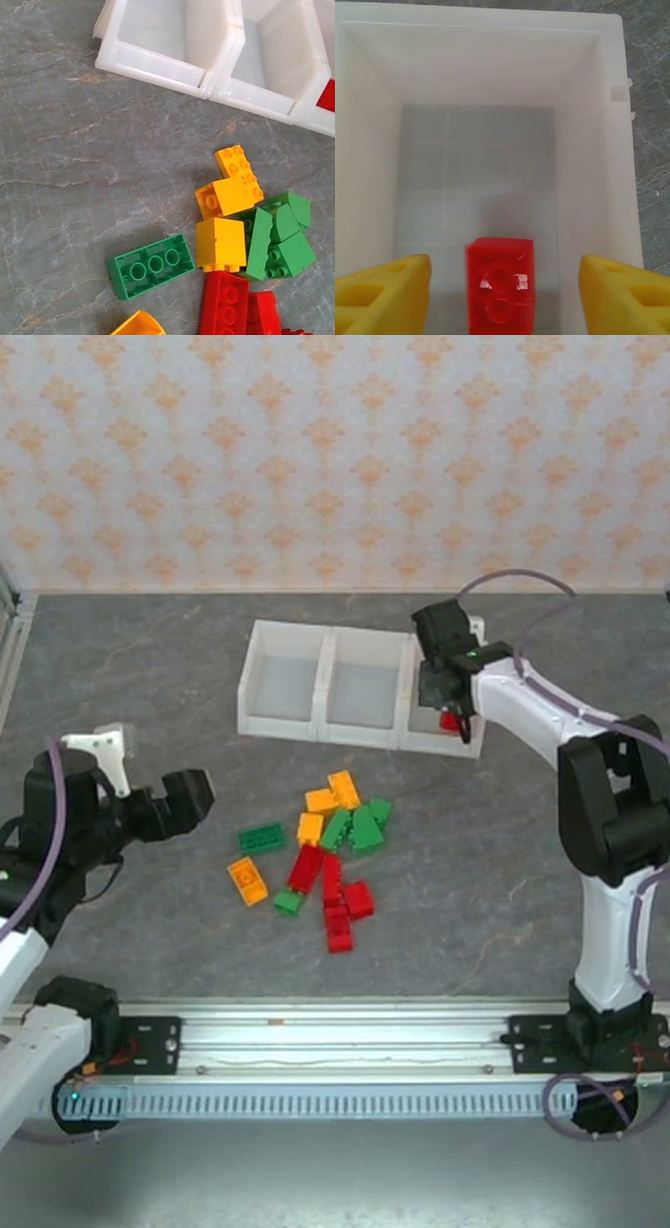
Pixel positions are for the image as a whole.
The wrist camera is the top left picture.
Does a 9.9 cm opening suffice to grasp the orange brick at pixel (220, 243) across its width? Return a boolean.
True
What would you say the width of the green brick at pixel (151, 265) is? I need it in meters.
Approximately 0.033 m
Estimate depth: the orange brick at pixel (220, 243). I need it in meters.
Approximately 0.297 m
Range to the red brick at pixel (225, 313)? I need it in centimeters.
Approximately 29.1 cm
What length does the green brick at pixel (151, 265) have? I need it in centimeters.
Approximately 6.7 cm
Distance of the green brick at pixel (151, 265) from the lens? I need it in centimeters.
Approximately 28.3 cm
